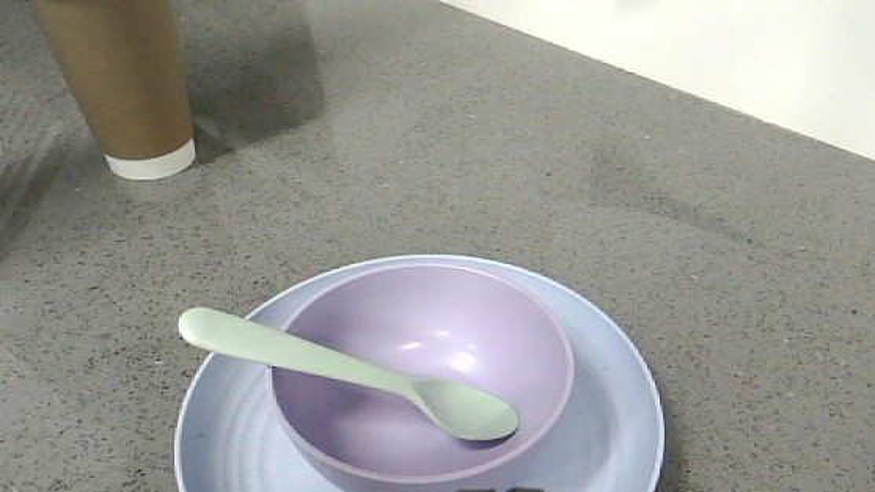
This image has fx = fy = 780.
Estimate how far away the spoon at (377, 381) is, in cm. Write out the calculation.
Actual size ≈ 15.8 cm
Edge pixels: (184, 314), (516, 430)
Size in the image = sqrt((516 - 184)^2 + (430 - 314)^2) = 352 px
Depth = focal length * actual size / size in the image = 780 * 15.8 / 352 = 35.0 cm
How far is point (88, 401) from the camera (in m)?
0.411
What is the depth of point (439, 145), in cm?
60.1
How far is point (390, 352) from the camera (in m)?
0.410
